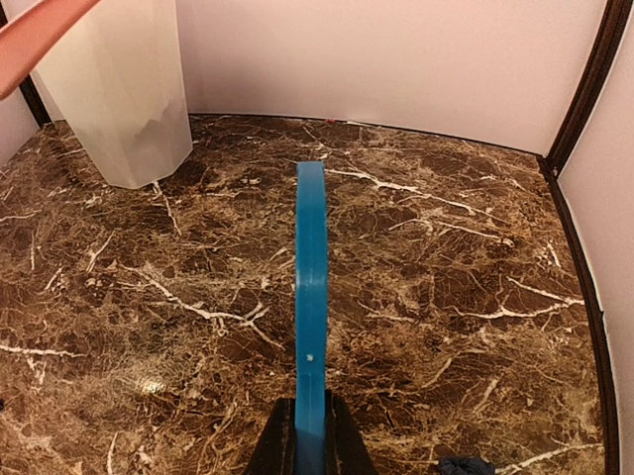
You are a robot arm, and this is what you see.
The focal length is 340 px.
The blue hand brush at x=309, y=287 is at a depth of 7.9 cm.
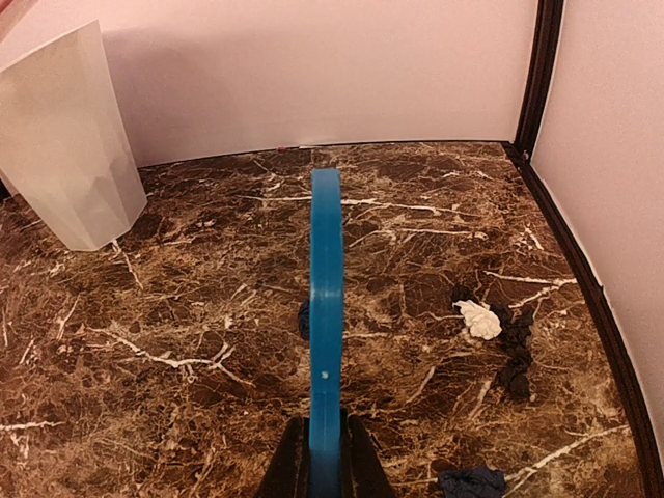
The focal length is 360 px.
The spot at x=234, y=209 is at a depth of 47.7 cm.
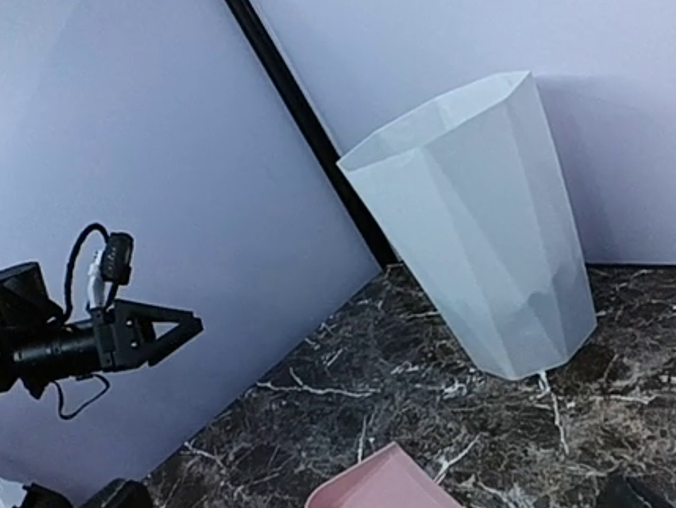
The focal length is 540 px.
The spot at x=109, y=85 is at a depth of 83.5 cm.
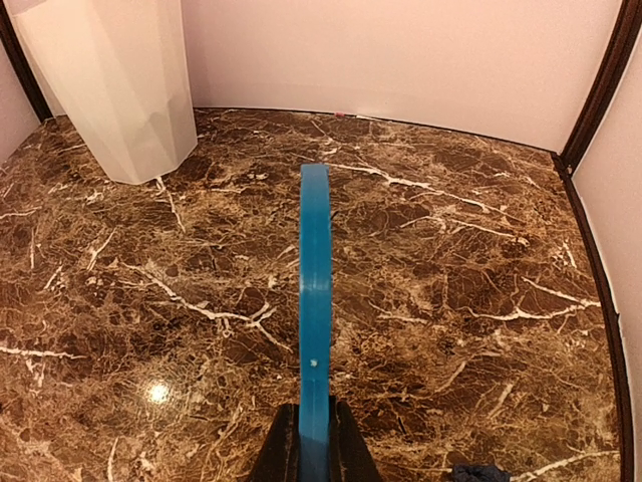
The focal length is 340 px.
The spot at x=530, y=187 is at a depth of 42.8 cm.
